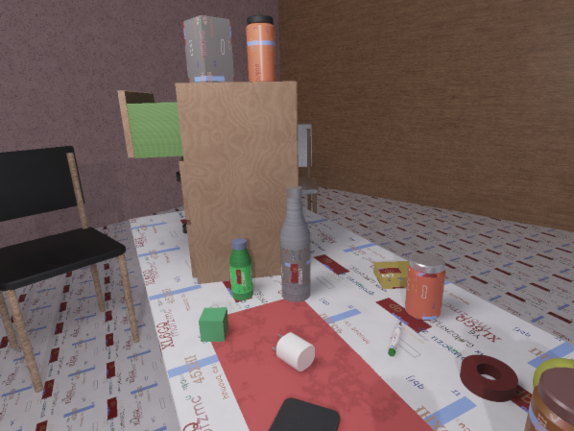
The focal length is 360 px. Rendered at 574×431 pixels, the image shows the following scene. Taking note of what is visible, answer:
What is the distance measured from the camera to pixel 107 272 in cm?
231.3

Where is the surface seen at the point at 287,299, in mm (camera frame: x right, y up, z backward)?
(1, -172, -736)

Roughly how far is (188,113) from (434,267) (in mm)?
538

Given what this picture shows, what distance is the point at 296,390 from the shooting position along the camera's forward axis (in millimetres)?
511

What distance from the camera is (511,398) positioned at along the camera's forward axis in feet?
1.588

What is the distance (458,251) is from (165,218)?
6.611 ft

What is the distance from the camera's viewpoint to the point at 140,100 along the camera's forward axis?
81.7cm

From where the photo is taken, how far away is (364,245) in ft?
3.282

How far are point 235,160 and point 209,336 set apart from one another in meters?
0.345

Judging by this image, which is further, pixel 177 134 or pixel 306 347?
pixel 177 134

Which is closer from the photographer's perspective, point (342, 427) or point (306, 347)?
point (342, 427)

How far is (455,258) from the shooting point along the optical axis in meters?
2.368

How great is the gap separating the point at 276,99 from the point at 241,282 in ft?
1.236

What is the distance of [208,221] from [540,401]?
619mm

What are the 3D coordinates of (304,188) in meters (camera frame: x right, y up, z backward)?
(0.117, 0.179, -2.384)

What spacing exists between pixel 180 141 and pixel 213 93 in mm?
117

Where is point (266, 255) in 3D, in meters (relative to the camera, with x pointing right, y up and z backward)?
(-0.047, -0.092, -0.822)

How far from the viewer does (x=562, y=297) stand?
189.2 centimetres

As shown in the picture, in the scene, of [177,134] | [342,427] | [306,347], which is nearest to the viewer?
[342,427]

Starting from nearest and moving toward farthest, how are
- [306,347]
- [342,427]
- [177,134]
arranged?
[342,427] < [306,347] < [177,134]

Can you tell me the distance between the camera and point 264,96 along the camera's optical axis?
28.20 inches

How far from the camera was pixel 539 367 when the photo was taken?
0.469m
